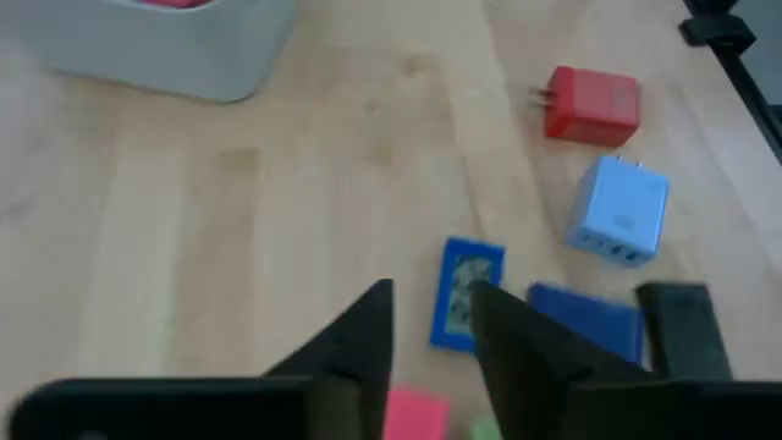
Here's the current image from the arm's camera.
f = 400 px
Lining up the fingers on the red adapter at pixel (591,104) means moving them 0.124 m to the right and 0.040 m up.
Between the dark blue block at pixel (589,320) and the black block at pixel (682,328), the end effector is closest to the dark blue block.
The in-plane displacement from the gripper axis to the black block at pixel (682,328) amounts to 0.149 m to the right and 0.073 m down.
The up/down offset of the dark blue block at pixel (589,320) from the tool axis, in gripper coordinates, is 0.069 m down.
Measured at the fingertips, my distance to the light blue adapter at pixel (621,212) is 0.177 m.
